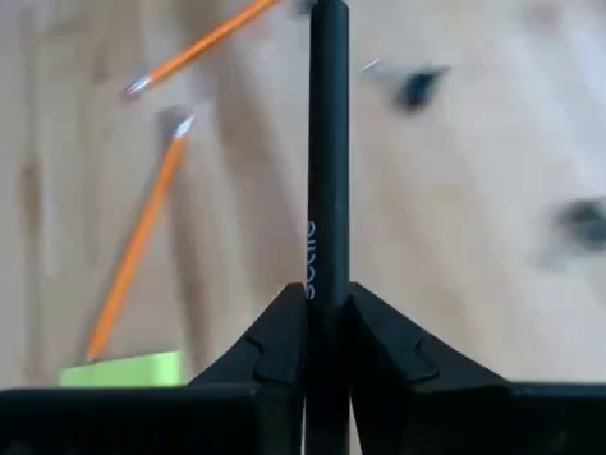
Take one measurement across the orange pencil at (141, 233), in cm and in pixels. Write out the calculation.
Actual span ≈ 18.1 cm
Endpoints: (91, 361), (186, 119)
Span in pixels = sqrt((186 - 91)^2 + (361 - 119)^2) = 260 px
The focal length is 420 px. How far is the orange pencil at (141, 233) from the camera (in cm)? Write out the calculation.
Depth = focal length * actual span / span in pixels = 420 * 18.1 / 260 = 29.2 cm
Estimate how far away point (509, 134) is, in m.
0.310
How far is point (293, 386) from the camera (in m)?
0.062
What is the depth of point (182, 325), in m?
0.264
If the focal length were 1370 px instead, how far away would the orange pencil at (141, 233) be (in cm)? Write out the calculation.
Depth = focal length * actual span / span in pixels = 1370 * 18.1 / 260 = 95.4 cm
